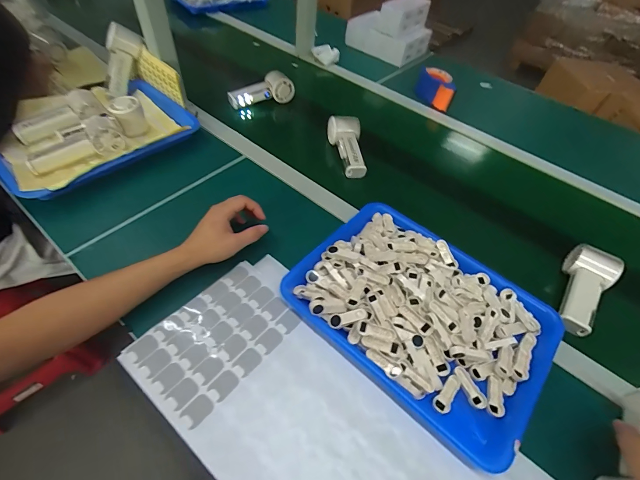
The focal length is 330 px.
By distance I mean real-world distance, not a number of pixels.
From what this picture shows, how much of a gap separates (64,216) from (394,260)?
0.535 metres

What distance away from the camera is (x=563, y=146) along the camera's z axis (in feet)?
3.332

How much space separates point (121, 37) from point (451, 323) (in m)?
0.897

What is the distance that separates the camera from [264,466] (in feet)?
1.136

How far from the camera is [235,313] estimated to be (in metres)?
0.452

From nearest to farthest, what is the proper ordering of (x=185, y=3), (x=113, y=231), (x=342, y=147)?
(x=113, y=231), (x=342, y=147), (x=185, y=3)

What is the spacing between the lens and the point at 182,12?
4.134ft

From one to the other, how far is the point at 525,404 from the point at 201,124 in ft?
2.510

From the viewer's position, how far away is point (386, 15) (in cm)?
94.6

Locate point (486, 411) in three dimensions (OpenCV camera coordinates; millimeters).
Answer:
(200, 205, 394)

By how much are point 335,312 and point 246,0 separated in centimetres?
125.5

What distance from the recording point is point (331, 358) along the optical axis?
16.66 inches

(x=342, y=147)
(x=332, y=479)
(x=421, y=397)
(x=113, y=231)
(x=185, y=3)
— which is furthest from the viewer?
(x=185, y=3)

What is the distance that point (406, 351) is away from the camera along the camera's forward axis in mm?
416

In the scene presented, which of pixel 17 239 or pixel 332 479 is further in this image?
pixel 17 239

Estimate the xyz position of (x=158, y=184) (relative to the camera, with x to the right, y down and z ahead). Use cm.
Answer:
(-29.7, -10.3, 60.3)

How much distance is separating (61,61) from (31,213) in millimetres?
553

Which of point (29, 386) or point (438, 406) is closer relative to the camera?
point (438, 406)

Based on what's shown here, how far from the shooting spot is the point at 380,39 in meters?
1.009

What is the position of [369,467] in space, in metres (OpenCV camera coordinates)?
(0.053, 0.244, 0.351)

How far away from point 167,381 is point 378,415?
253 mm

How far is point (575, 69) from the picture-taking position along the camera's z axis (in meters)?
1.711

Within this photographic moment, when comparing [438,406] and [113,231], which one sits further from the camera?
[113,231]
